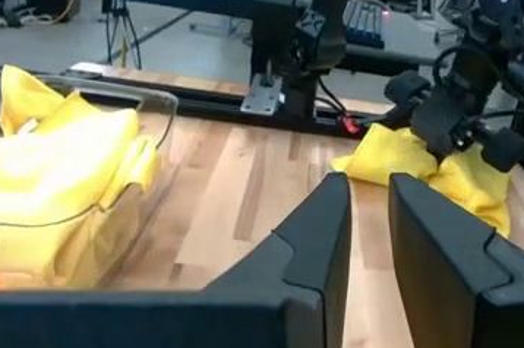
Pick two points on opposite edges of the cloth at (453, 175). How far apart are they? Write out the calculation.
True span ≈ 19.1 cm
Edge pixels: (362, 140), (505, 196)
Span in the image = √((505 - 362)² + (196 - 140)²) = 154 px
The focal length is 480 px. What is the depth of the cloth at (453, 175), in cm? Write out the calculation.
Distance = focal length · true span / span in the image = 480 · 19.1 / 154 = 59.5 cm
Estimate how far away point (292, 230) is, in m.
0.076
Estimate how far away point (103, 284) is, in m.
0.391
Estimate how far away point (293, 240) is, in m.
0.072
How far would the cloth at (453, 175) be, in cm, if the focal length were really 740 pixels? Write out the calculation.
Distance = focal length · true span / span in the image = 740 · 19.1 / 154 = 91.8 cm
